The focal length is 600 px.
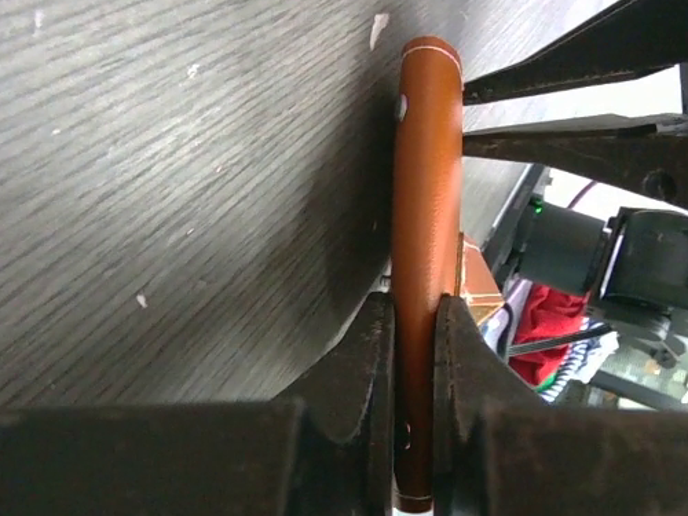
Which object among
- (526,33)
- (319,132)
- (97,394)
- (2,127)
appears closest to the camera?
(2,127)

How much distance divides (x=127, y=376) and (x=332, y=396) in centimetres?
3.8

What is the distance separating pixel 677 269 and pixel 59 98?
393 mm

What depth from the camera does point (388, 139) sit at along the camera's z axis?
0.169 meters

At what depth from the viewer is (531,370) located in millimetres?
824

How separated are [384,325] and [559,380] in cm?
81.0

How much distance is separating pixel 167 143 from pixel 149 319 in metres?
0.030

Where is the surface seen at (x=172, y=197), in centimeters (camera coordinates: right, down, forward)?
(-2.6, -1.0, 9.6)

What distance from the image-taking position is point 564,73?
0.501 feet

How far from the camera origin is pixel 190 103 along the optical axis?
0.092m

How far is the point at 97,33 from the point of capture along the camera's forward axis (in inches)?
2.91

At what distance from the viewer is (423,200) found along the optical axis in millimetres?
128

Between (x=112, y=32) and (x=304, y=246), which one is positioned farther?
(x=304, y=246)

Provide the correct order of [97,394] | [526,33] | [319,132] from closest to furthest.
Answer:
1. [97,394]
2. [319,132]
3. [526,33]

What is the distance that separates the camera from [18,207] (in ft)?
0.241

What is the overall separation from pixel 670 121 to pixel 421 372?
106 millimetres

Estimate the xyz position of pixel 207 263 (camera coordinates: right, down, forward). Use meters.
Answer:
(-0.024, 0.001, 0.111)

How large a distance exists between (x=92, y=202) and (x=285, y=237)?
0.055m

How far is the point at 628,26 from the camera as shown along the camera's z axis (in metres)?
0.134

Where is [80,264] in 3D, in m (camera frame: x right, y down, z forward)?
(-0.035, 0.001, 0.085)

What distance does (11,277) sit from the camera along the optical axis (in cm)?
7.6

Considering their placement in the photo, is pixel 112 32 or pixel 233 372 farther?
pixel 233 372

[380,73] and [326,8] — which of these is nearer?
[326,8]
